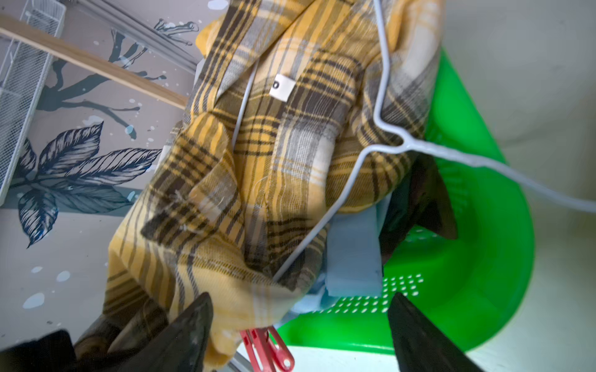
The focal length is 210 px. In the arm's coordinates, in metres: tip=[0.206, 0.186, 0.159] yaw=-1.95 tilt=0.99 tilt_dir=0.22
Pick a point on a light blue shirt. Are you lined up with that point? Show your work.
Light blue shirt: pixel (351, 250)
Spot straight below the gripper: (358, 288)
Gap right in the image ≈ -0.003 m
Gap up in the image ≈ 0.023 m
Image right, in the arm's axes = (cos(yaw), sin(yaw)) = (cos(-1.95), sin(-1.95)) = (-0.370, -0.929)
Image up, in the arm's axes = (-sin(yaw), cos(yaw)) = (0.929, -0.370)
Move = gap right * image right + gap up * image up = -0.003 * (-0.370, -0.929) + 0.023 * (0.929, -0.370) = (0.022, -0.006) m
Goal = tip + move = (0.206, 0.186) + (0.022, -0.006) = (0.228, 0.180) m
Length of the move = sqrt(0.022^2 + (-0.006)^2) = 0.023 m
Lined up (within 0.02 m)? 0.023 >= 0.02, so no
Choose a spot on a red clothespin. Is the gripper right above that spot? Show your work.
Red clothespin: pixel (267, 348)
Spot straight below the gripper: (358, 288)
Gap right in the image ≈ -0.054 m
Gap up in the image ≈ -0.037 m
Image right, in the arm's axes = (cos(yaw), sin(yaw)) = (cos(-1.95), sin(-1.95)) = (-0.370, -0.929)
Image up, in the arm's axes = (-sin(yaw), cos(yaw)) = (0.929, -0.370)
Move = gap right * image right + gap up * image up = -0.054 * (-0.370, -0.929) + (-0.037) * (0.929, -0.370) = (-0.014, 0.064) m
Goal = tip + move = (0.206, 0.186) + (-0.014, 0.064) = (0.192, 0.250) m
Length of the move = sqrt((-0.014)^2 + 0.064^2) = 0.066 m
Lined up (within 0.02 m)? 0.066 >= 0.02, so no
